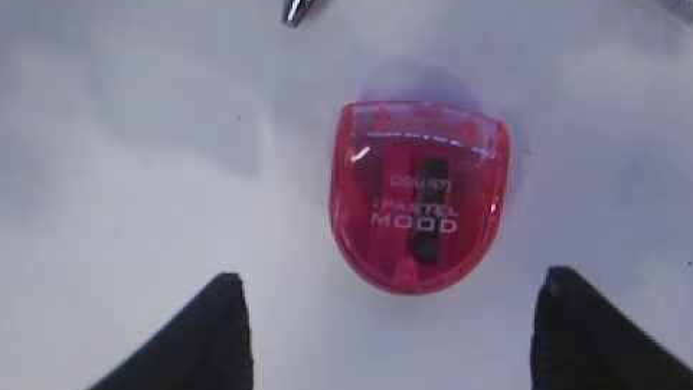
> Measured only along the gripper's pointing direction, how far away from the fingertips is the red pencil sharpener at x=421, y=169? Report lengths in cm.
3.0
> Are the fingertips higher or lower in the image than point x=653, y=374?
higher
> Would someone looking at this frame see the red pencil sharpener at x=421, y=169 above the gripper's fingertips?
yes
